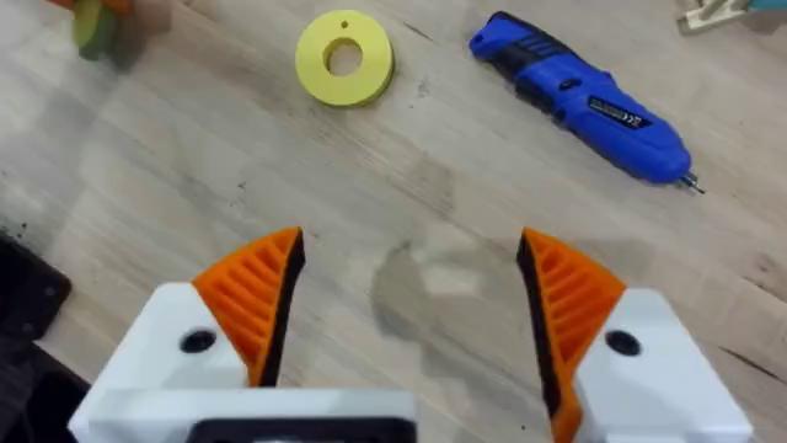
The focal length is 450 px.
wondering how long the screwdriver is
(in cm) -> 22.3 centimeters
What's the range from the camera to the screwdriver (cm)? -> 36.0 centimeters
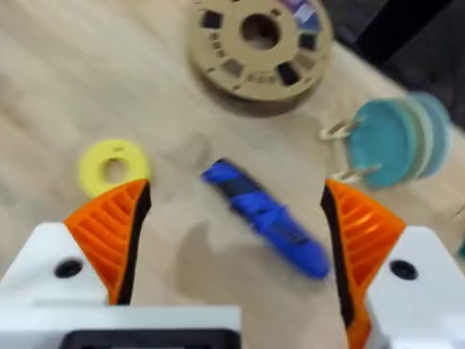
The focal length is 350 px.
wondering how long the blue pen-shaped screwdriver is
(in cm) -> 20.4 centimeters
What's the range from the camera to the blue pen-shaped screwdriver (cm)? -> 45.5 centimeters
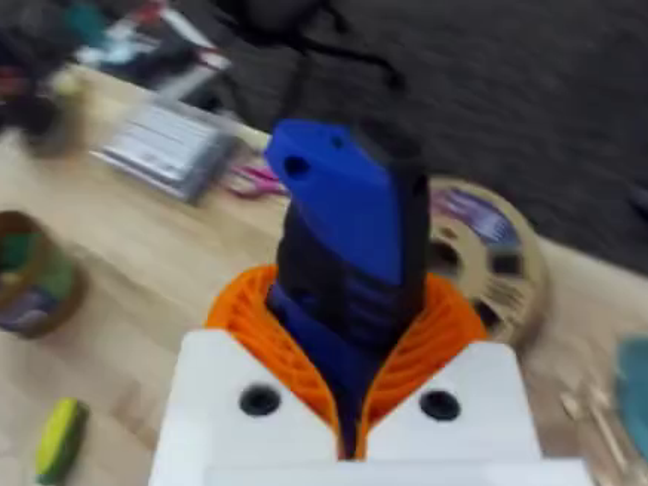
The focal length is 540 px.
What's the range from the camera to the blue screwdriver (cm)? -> 16.4 centimeters
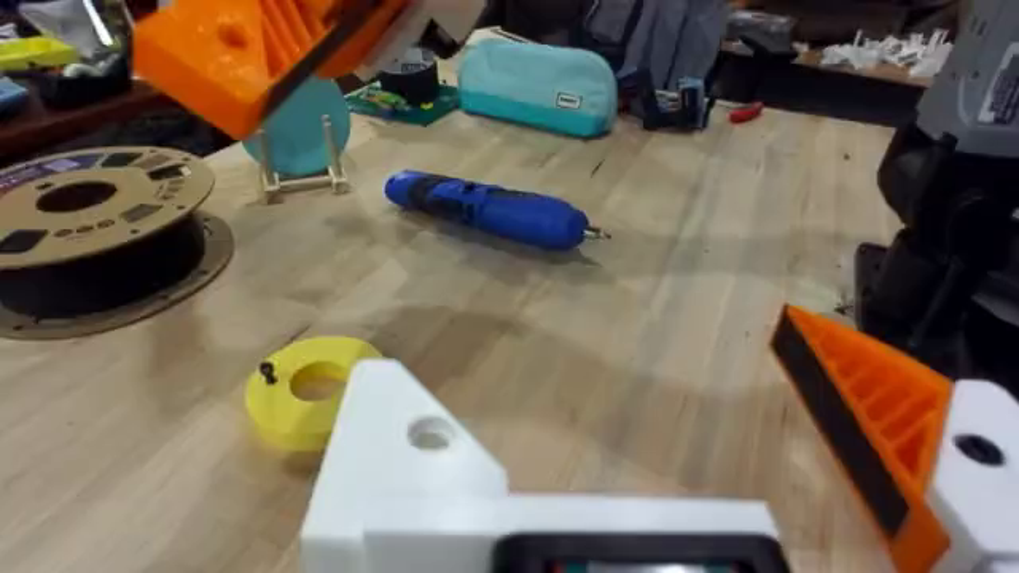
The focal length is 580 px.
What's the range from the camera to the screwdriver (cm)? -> 53.1 centimeters
